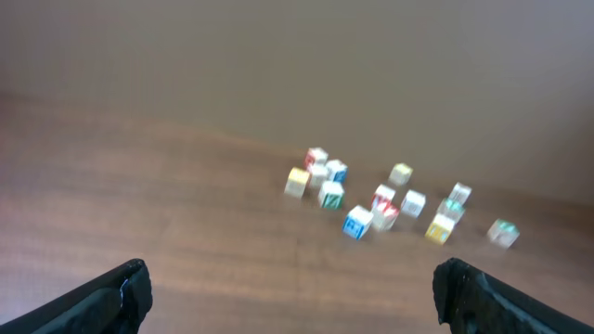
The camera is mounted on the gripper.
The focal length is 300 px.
Does moving the gripper forward 0.6 m result in the fingertips stopping short of the pale wooden cube @ (298, 179)?
(a) No (b) Yes
a
Would the gripper fingertips overshoot the plain cube @ (357, 222) given a forward move of 0.1 m?
(a) No (b) Yes
a
which direction should the gripper slide sideways so it gets farther from the plain cube @ (357, 222)?
(a) left (b) right
a
